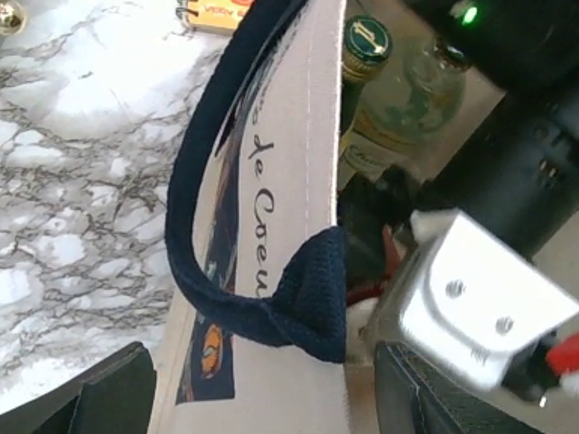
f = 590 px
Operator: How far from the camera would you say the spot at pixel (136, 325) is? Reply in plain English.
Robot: Estimated at 38.7 cm.
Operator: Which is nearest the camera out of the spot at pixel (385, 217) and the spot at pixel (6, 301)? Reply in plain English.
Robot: Should be the spot at pixel (385, 217).
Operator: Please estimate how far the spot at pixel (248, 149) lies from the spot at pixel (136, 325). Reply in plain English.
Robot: About 22.0 cm apart.
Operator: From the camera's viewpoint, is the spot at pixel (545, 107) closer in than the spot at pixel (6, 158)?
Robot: Yep
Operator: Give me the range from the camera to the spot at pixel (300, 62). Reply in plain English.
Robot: Approximately 18.8 cm.
